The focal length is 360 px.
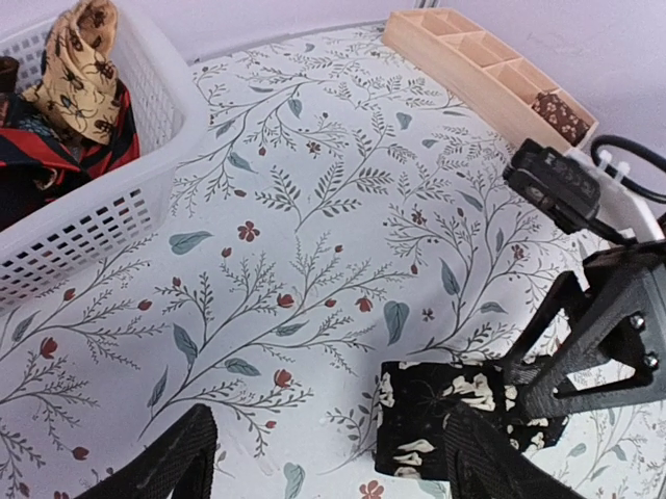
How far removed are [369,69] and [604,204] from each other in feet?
1.127

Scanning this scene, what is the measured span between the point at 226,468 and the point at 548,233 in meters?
0.361

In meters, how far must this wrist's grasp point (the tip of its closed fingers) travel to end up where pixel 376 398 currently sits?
0.135

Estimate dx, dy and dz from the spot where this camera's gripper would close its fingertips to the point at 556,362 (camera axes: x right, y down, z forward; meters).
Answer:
(0.100, 0.001, 0.036)

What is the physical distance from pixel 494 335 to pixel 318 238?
159mm

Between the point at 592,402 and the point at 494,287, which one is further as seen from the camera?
the point at 494,287

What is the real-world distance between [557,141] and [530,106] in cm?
5.4

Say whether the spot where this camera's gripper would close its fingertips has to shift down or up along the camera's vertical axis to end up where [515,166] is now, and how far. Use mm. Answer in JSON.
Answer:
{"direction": "up", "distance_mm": 92}

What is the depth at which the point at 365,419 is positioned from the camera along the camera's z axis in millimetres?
208

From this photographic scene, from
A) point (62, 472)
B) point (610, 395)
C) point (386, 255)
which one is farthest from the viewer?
point (386, 255)

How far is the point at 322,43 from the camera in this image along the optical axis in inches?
16.71

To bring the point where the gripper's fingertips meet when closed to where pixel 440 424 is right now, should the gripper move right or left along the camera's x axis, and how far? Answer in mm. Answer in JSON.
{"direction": "right", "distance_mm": 62}

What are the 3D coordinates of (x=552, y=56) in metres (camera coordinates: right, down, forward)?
(0.372, -0.316, 0.458)

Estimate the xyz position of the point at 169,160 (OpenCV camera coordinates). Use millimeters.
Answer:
(-75, -39, 151)

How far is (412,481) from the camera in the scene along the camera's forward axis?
19.0 centimetres

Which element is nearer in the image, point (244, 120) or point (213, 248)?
point (213, 248)

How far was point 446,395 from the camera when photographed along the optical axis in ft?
0.602

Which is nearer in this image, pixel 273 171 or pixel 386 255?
pixel 386 255

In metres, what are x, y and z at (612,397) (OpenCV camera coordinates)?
(0.129, 0.070, 0.116)

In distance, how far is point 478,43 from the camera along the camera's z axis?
1.388ft

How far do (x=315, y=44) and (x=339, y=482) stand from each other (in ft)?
1.558

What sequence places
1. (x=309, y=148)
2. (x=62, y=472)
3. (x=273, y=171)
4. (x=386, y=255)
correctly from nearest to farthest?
(x=62, y=472), (x=386, y=255), (x=273, y=171), (x=309, y=148)

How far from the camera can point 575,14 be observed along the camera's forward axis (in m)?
0.383

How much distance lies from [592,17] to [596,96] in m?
0.131

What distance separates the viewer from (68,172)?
0.201 metres

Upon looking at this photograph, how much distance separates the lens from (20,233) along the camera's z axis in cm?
11.5

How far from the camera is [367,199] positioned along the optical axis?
0.298 meters
